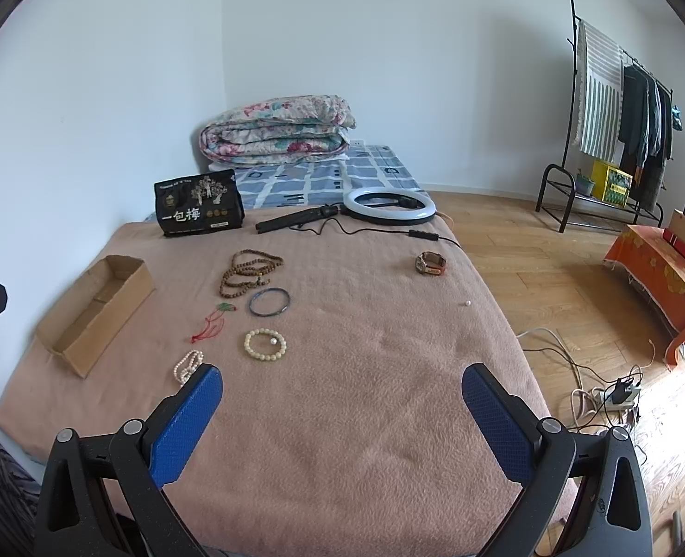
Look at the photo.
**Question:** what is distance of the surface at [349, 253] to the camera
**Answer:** Approx. 57.6 cm

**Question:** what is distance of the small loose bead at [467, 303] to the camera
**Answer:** Approx. 43.7 cm

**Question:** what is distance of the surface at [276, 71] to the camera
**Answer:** Approx. 135.9 cm

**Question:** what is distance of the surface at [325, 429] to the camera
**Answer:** Approx. 28.4 cm

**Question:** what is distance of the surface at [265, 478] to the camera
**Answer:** Approx. 23.4 cm

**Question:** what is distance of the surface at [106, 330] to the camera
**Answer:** Approx. 36.0 cm

